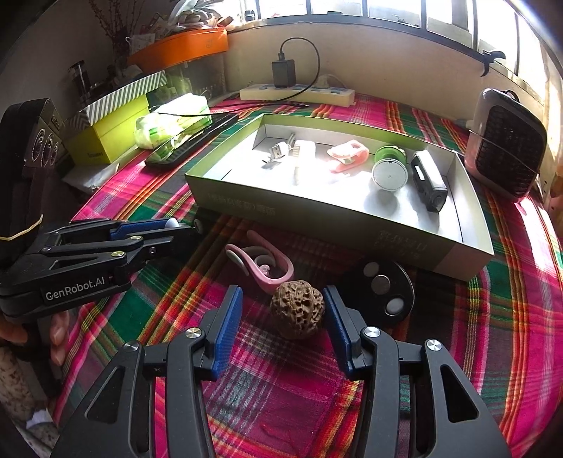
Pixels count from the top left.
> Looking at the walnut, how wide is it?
26 mm.
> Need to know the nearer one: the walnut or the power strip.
The walnut.
